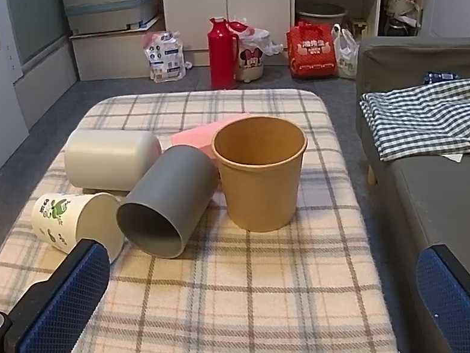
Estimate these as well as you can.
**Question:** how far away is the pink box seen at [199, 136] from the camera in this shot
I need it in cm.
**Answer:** approx. 41.9 cm

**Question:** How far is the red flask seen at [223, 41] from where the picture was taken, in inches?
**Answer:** approx. 65.8 in

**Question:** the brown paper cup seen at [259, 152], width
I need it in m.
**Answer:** approx. 0.076 m

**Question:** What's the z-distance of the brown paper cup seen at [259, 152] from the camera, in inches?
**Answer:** approx. 15.7 in

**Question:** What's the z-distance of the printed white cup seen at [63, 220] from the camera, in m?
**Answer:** approx. 0.294 m

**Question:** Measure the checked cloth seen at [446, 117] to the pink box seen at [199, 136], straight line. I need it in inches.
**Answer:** approx. 28.0 in

